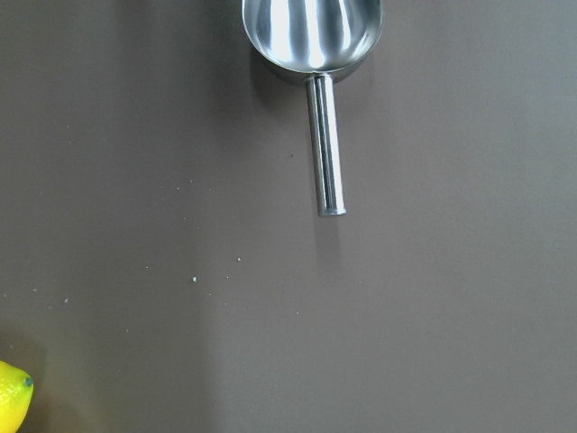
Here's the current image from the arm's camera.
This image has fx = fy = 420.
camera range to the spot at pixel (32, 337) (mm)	315
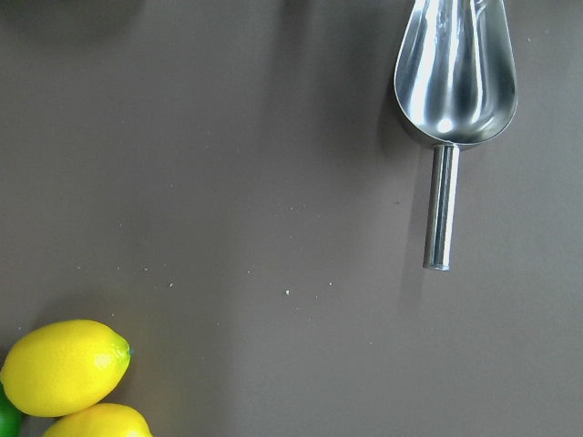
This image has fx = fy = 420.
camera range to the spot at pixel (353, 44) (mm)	361
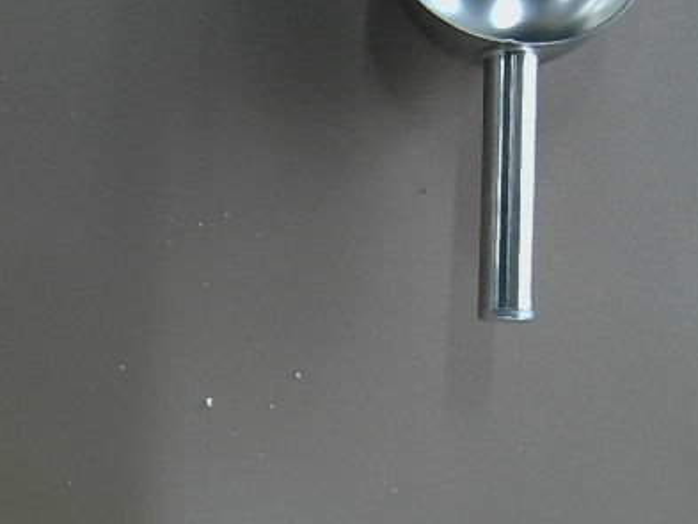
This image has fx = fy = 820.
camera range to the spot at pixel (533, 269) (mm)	340
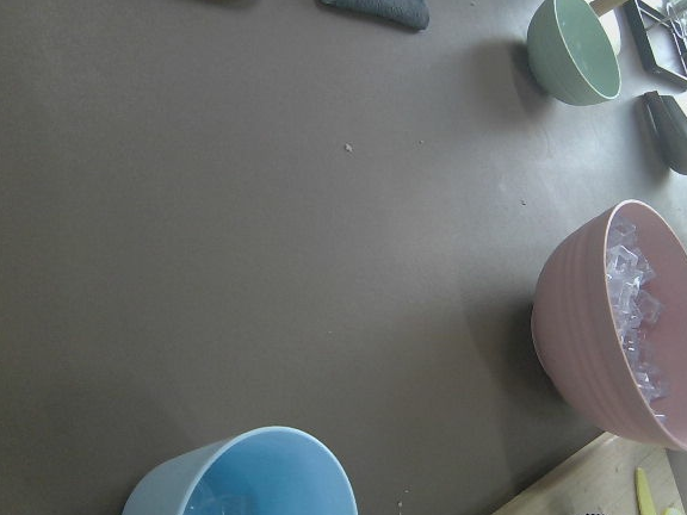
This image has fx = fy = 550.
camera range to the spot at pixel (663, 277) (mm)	506
